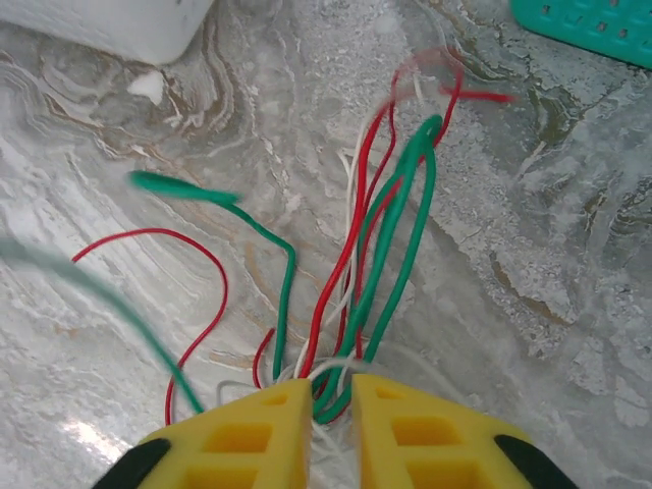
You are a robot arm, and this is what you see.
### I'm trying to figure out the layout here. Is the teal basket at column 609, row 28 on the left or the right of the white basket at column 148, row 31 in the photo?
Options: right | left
right

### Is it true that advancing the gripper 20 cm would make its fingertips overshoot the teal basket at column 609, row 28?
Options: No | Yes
Yes

